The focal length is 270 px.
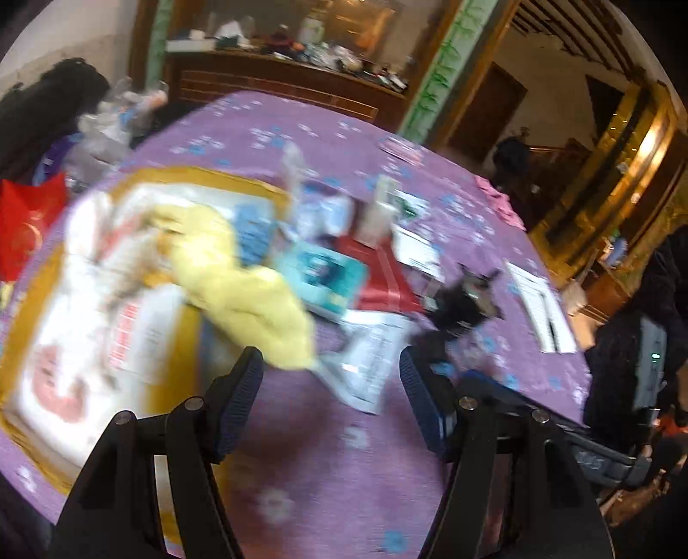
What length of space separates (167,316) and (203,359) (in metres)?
0.04

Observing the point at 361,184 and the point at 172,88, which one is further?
the point at 172,88

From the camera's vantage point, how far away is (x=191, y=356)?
0.14 meters

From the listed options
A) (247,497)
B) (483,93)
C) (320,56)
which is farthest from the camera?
(483,93)

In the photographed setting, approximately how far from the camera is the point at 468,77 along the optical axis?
84.3cm

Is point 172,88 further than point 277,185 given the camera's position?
Yes

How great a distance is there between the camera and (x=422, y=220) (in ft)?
1.25

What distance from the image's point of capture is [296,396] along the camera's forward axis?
0.564ft

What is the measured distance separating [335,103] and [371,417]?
1175 millimetres

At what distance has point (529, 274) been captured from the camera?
42.8cm

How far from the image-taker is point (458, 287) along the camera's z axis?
0.770ft

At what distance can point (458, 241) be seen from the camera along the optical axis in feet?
1.27

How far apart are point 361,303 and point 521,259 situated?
453mm

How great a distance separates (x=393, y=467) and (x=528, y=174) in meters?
3.54

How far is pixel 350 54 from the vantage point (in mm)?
835

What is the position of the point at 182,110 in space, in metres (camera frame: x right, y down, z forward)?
(-0.649, -0.753, 0.843)

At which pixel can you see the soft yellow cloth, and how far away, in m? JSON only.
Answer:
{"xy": [232, 283], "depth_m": 0.149}

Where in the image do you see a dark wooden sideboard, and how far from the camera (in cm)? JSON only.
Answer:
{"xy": [275, 81], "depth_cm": 86.6}

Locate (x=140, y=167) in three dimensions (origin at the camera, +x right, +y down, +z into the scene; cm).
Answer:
(-24.5, -14.8, 25.0)
